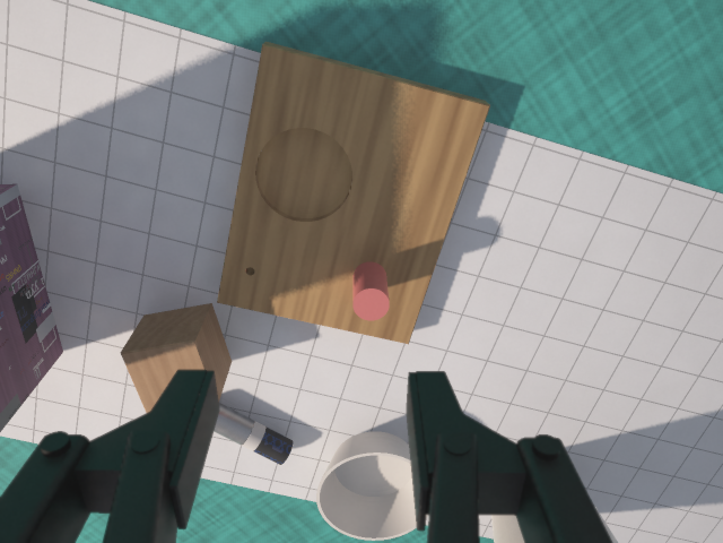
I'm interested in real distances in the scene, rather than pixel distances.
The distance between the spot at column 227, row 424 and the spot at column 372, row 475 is 89 mm.
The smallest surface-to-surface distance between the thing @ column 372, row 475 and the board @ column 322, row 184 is 58 mm.
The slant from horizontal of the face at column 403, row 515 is 73 deg.
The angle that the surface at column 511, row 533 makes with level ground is 83 deg.
